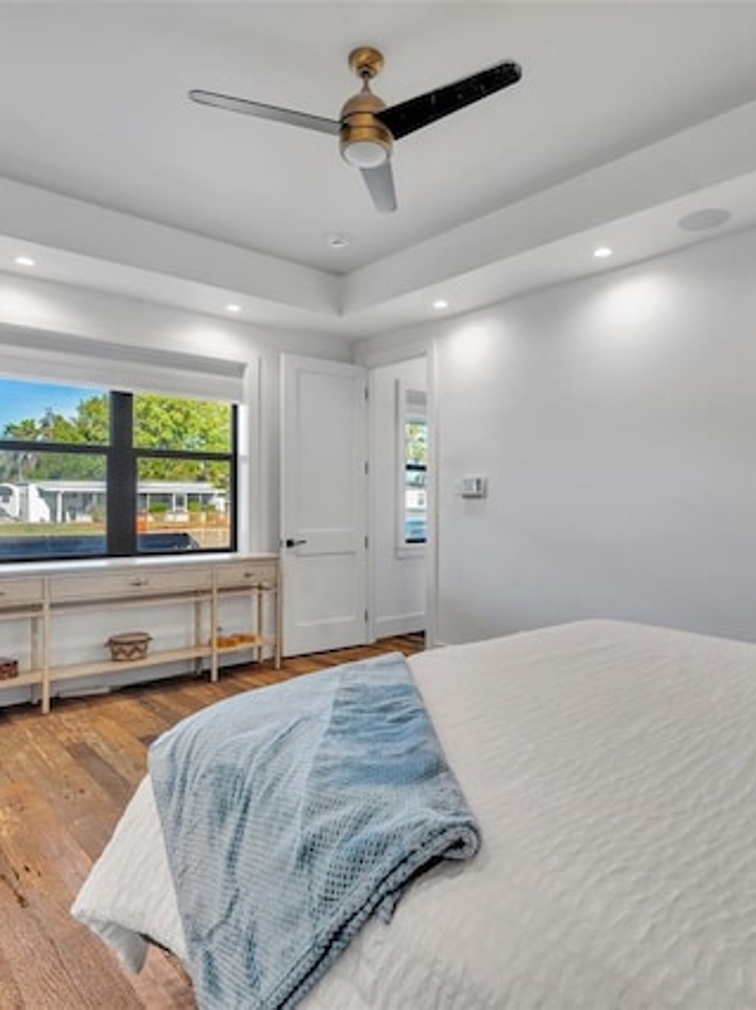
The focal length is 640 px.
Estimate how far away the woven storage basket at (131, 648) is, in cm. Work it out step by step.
Endpoints: (105, 645), (151, 641)
Actual size ≈ 28.4 cm
Apparent size = √((151 − 105)² + (645 − 641)²) = 46 px
Distance = focal length × actual size ÷ apparent size = 640 × 28.4 ÷ 46 = 395.1 cm
